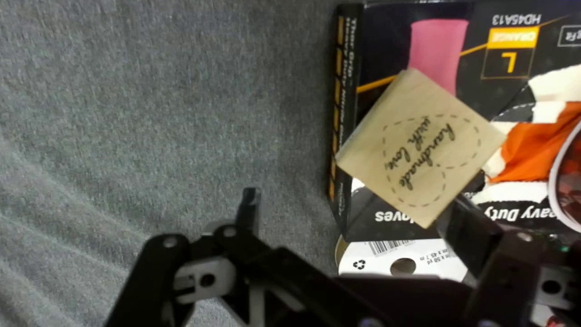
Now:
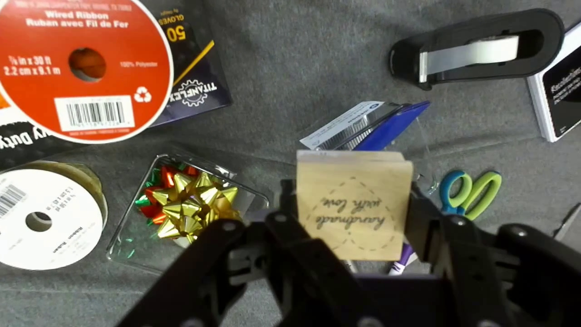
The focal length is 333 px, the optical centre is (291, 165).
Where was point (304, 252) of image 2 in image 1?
on the gripper
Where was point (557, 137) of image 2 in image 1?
out of view
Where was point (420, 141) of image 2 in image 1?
out of view
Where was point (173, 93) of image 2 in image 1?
out of view
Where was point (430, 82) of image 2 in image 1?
out of view
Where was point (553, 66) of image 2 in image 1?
out of view
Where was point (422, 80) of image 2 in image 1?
out of view
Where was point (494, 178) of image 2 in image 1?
out of view
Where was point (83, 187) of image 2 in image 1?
hidden
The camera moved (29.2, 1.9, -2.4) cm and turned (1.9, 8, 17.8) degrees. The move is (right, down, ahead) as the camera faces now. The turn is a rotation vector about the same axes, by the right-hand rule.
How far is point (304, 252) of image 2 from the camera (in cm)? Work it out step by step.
Match in image 1: it moves with the camera, so can't triangulate
Estimated depth ≈ 9.6 cm
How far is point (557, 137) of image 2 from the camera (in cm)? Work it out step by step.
Match in image 1: out of view, so can't triangulate
Estimated depth ≈ 45.9 cm
